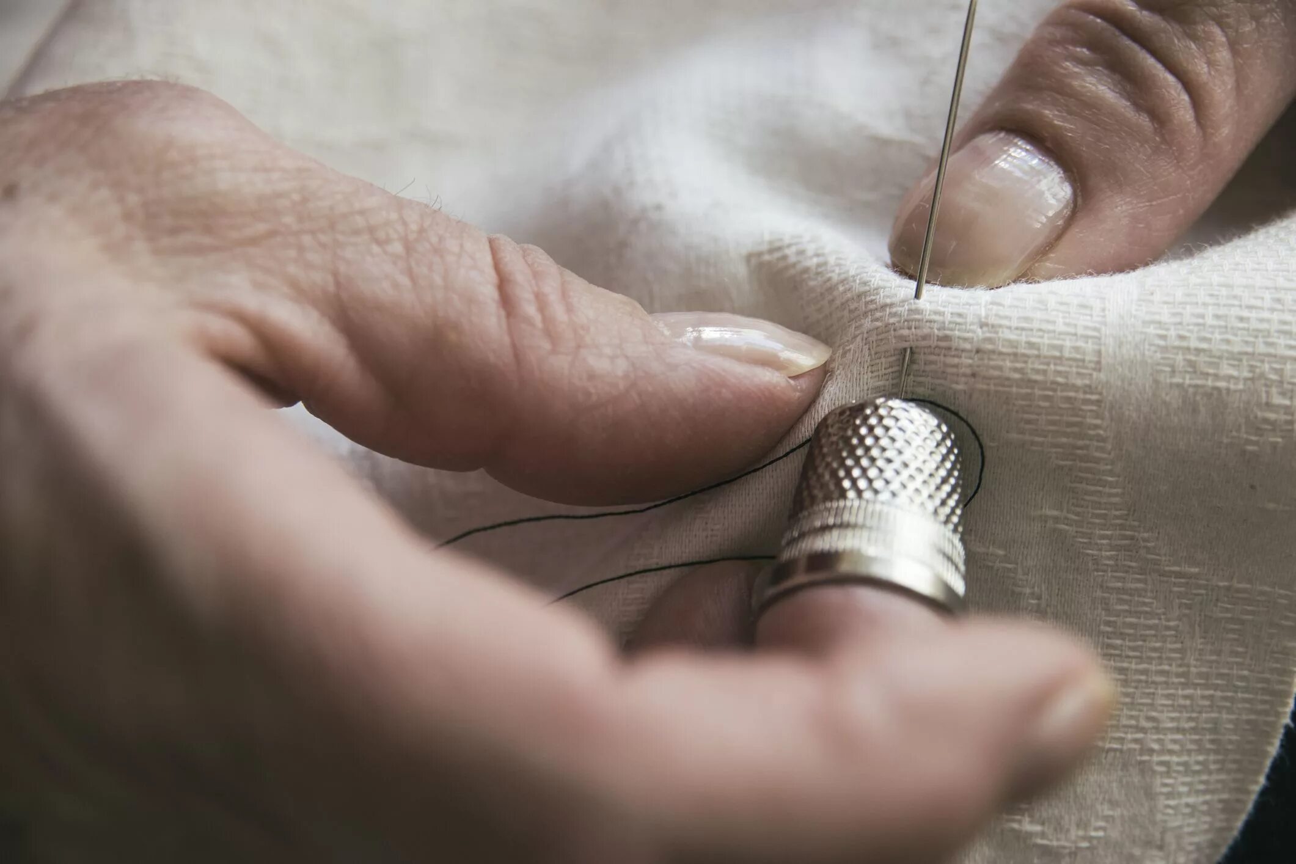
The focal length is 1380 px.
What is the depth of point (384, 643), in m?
0.097
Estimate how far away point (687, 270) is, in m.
0.151
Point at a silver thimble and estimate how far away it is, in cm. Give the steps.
Pixel: (875, 508)
Opposite edges: (758, 611), (935, 415)
Span in pixels = sqrt((935 - 758)^2 + (611 - 415)^2) = 264 px
Real span: about 2.3 cm
Distance from the camera = focal length * real span / span in pixels = 1380 * 2.3 / 264 = 12.0 cm
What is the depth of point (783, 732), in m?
0.098
